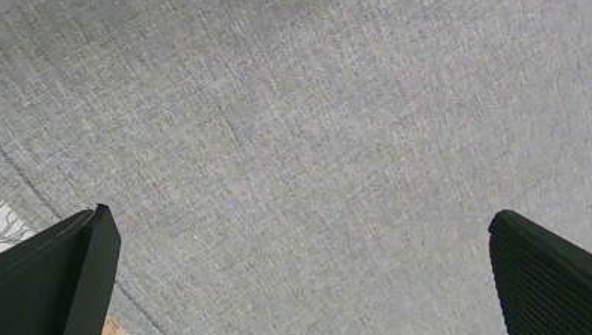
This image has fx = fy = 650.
Point (431, 113) is how far from point (403, 153)? (Unit: inches) Just the number.
Answer: 0.7
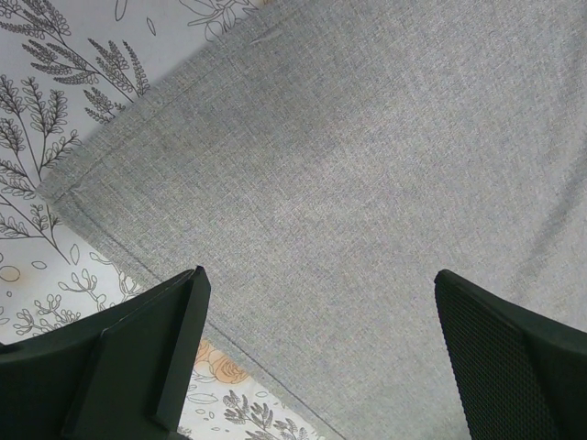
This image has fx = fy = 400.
Point (58, 417) is how far from point (217, 234)? (Unit: inches) Just the number.
Answer: 6.3
